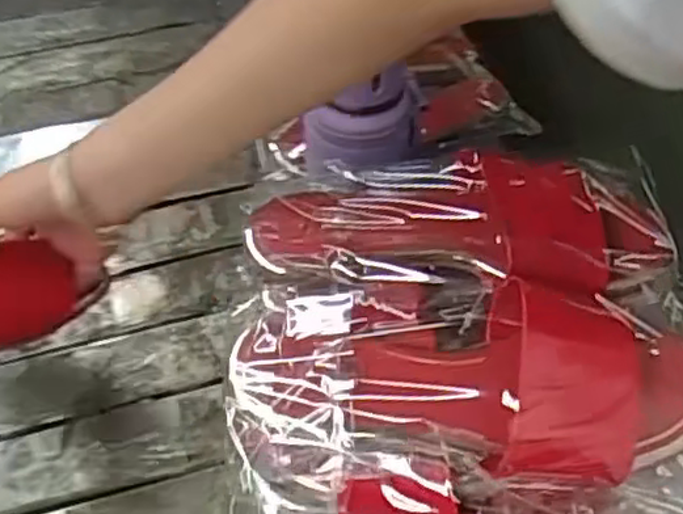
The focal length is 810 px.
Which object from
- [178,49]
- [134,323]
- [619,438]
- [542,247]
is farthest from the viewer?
[178,49]

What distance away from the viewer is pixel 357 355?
382 mm

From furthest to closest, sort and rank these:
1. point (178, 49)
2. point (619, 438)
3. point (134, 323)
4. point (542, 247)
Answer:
point (178, 49) → point (134, 323) → point (542, 247) → point (619, 438)

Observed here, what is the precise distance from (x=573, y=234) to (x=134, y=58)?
67.2 cm

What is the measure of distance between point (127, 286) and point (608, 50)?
548 millimetres

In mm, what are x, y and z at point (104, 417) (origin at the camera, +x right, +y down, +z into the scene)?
(-192, 129, 669)

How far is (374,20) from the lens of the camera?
1.264ft

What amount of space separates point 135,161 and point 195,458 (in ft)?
0.971

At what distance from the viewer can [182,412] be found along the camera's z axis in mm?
670

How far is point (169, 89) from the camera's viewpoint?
0.421m

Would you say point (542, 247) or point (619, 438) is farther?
point (542, 247)

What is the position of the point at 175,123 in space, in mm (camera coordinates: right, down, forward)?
(-89, -71, 429)

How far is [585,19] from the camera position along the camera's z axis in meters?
0.289

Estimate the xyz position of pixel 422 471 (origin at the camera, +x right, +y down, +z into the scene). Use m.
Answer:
(0.038, 0.100, 0.388)

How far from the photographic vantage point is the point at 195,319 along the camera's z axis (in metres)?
0.718

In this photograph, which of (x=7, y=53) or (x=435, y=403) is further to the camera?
(x=7, y=53)

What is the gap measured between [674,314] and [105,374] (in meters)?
0.465

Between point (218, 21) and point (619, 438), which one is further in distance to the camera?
point (218, 21)

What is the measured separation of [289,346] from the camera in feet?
1.283

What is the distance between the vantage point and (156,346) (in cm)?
70.5

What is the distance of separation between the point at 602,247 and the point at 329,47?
0.177m

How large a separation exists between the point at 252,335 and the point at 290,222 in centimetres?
8.5

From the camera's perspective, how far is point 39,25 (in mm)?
966
